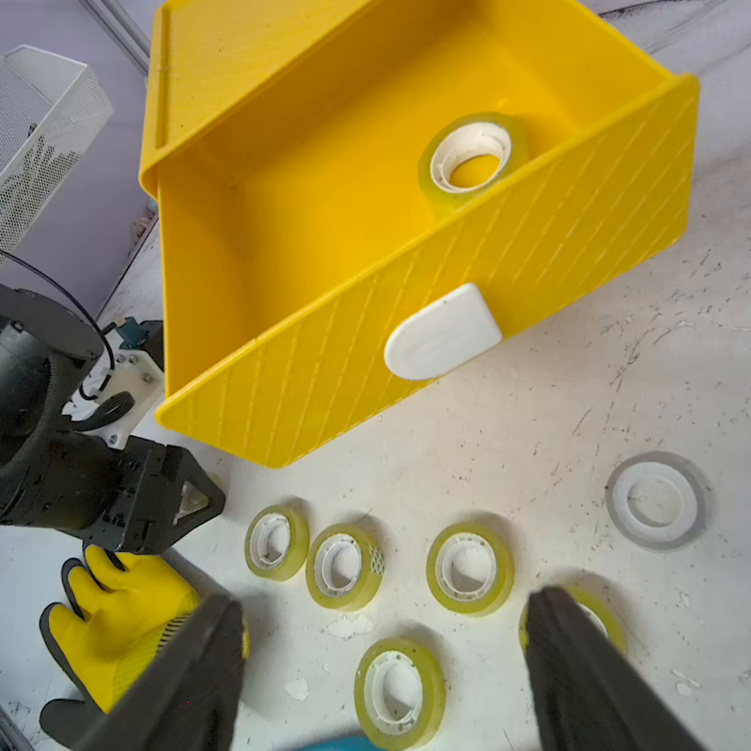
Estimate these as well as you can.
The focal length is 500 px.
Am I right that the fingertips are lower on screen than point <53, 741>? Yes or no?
No.
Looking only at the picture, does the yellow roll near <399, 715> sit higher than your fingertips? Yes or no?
No.
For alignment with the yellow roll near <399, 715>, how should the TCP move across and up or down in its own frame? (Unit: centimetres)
1.0 cm right and 21.5 cm down.
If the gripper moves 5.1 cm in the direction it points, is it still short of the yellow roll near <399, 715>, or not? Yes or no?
Yes.
